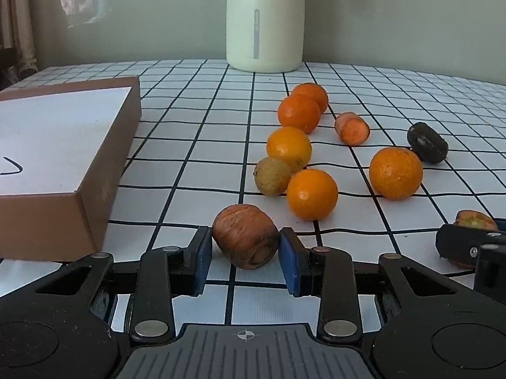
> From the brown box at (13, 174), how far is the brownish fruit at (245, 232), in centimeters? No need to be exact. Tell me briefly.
Close to 22 cm.
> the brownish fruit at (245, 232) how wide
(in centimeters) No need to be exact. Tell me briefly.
3 cm, roughly.
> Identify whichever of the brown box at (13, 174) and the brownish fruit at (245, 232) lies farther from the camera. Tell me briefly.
The brown box, by depth.
